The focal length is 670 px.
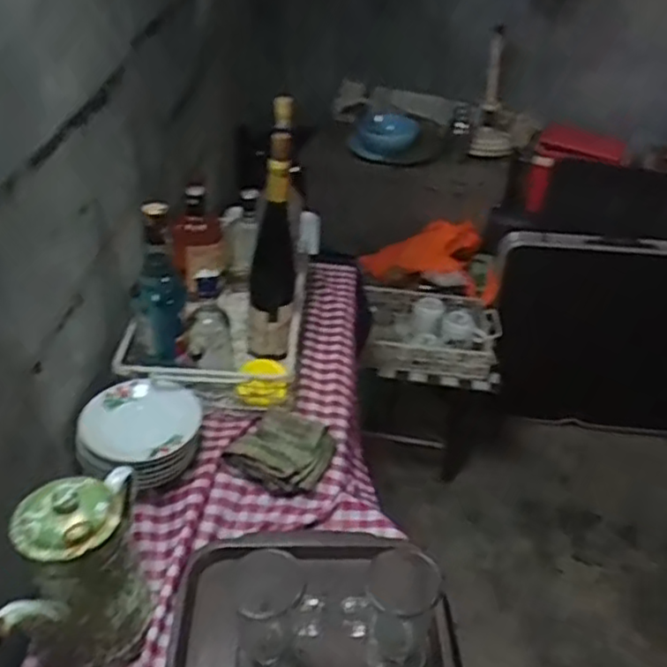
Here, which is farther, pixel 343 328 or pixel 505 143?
pixel 505 143

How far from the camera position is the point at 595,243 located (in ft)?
5.869

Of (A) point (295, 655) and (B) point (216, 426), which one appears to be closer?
(A) point (295, 655)

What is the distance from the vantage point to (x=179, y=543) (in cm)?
80.4

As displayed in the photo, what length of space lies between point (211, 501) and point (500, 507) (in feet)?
3.818

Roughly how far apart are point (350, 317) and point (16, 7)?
702 mm

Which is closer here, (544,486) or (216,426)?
(216,426)

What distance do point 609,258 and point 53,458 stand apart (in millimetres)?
1500

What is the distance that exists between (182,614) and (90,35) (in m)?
0.720

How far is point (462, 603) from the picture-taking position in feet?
5.237

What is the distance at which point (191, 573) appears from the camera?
79.5 cm

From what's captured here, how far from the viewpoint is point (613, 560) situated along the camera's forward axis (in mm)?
1721

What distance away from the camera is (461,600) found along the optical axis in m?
1.602

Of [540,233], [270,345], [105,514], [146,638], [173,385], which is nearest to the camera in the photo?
[105,514]

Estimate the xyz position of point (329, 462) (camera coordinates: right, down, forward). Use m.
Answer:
(-0.005, 0.174, 0.909)

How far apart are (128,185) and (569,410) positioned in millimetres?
1684

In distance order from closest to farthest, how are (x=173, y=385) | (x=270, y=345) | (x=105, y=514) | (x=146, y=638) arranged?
(x=105, y=514), (x=146, y=638), (x=173, y=385), (x=270, y=345)

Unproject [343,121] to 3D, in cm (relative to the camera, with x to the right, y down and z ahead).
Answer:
(3.2, -66.4, 211.2)

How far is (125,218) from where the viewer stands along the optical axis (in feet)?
3.371

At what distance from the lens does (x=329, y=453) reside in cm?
91.4

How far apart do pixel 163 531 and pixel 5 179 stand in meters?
0.447

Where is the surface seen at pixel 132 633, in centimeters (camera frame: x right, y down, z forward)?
(-21.3, 31.9, 71.7)

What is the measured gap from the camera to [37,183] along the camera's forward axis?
74.4 cm
